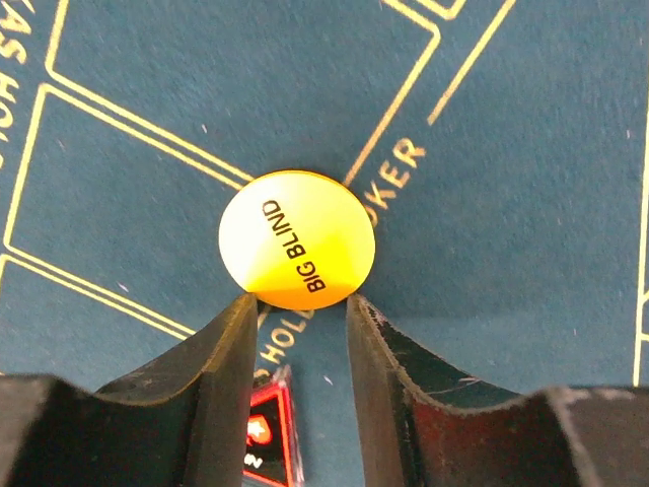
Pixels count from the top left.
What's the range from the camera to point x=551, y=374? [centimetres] 16.0 centimetres
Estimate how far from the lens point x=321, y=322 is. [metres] 0.153 metres
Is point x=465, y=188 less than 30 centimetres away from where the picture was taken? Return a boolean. true
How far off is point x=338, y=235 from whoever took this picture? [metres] 0.131 metres
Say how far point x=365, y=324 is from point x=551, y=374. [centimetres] 8.9 centimetres
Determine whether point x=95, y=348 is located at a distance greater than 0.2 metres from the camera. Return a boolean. false
